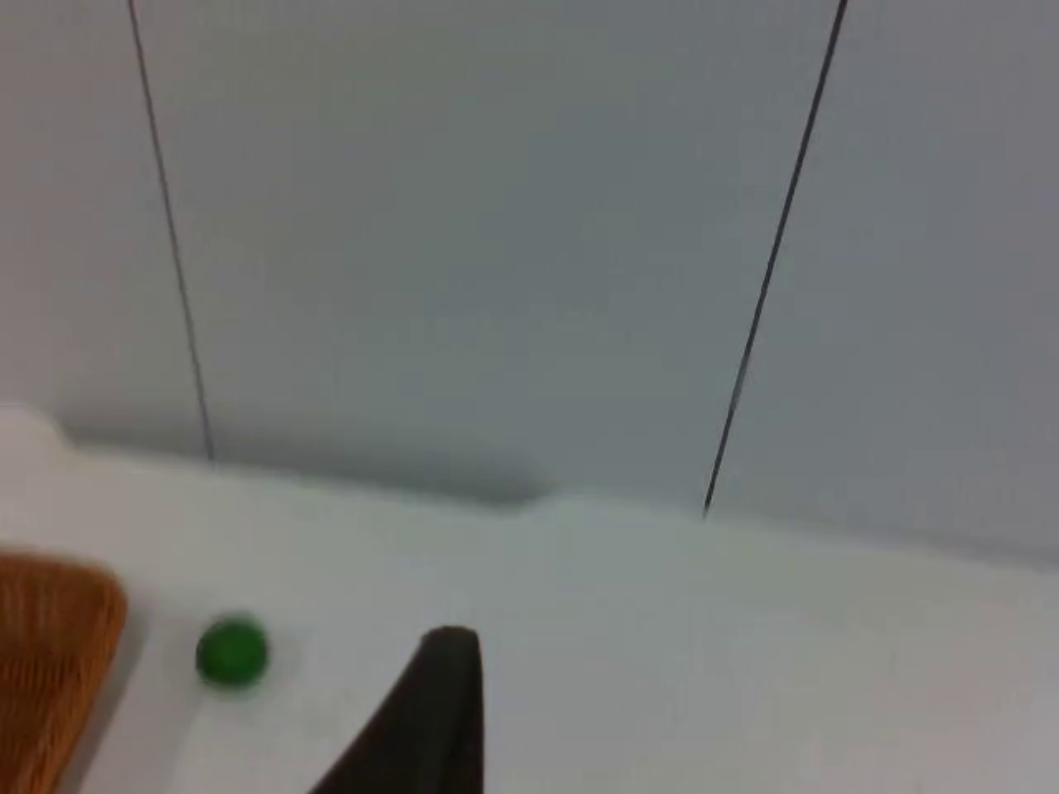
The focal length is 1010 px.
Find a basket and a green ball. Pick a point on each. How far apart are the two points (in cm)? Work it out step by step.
Basket: at (48, 660), depth ≈ 63.5 cm
Green ball: at (229, 650), depth ≈ 62.2 cm
Difference in the image plane ≈ 11.6 cm
Depth difference = 63.5 - 62.2 = 1.3 cm
Distance = √(difference in the image plane² + depth difference²) = √(11.6² + 1.3²) = 11.7 cm
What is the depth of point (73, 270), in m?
0.724
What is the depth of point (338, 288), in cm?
70.2
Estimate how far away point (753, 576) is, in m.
0.746
